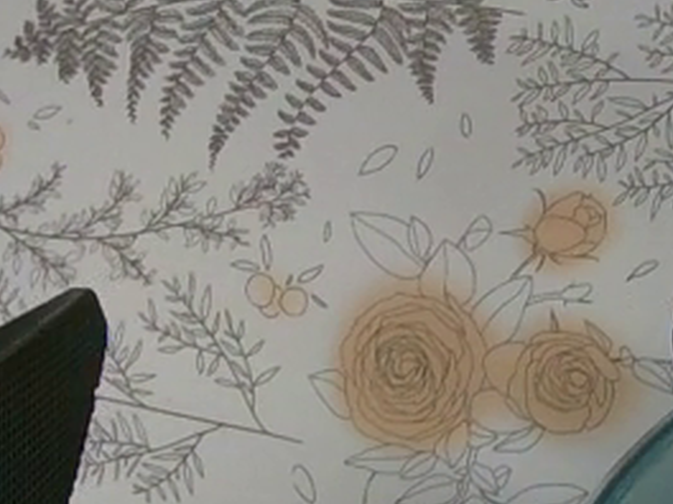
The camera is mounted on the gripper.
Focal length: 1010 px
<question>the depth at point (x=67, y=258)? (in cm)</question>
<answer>Around 30.8cm.</answer>
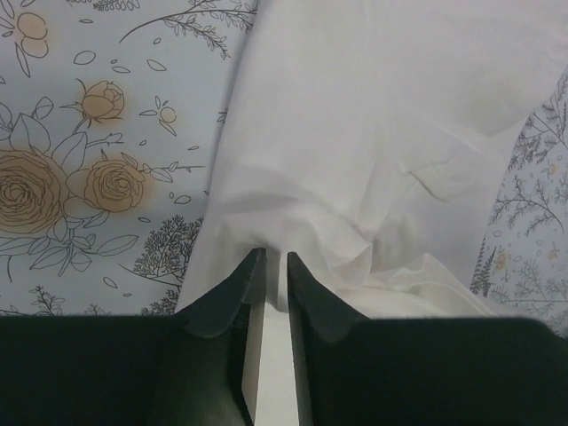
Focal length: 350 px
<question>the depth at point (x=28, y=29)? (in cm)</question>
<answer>Around 14.6cm.</answer>
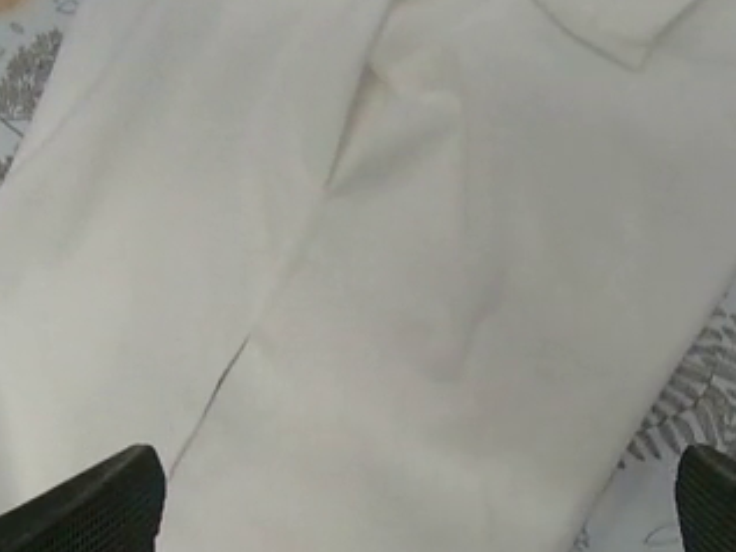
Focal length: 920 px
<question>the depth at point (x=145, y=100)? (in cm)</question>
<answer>Around 31.8cm.</answer>
